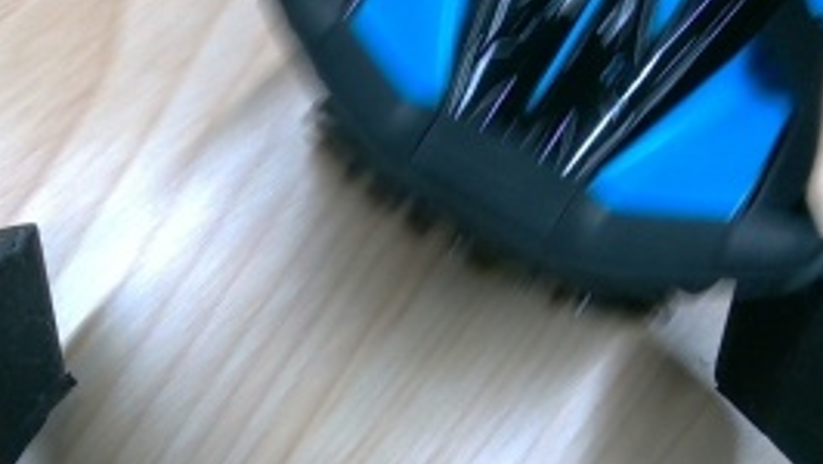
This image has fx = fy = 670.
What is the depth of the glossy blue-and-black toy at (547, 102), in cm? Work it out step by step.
True size ≈ 5.6 cm
Endpoints: (326, 102), (821, 102)
Size in the image = 821 - 326 = 495 px
Distance = focal length · true size / size in the image = 670 · 5.6 / 495 = 7.6 cm
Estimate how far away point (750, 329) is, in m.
0.080
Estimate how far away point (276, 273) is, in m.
0.101
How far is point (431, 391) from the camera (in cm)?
9.6
